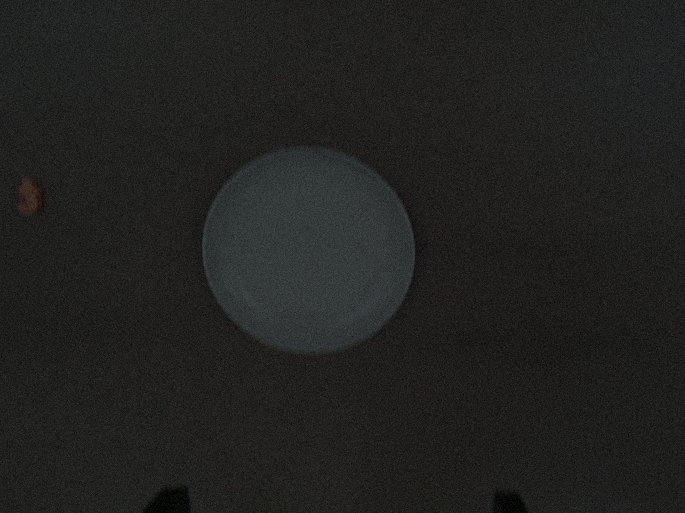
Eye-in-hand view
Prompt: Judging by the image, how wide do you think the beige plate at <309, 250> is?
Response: My estimate is 19.9 cm.

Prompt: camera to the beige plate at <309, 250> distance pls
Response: The camera is 50.2 cm from the beige plate at <309, 250>.

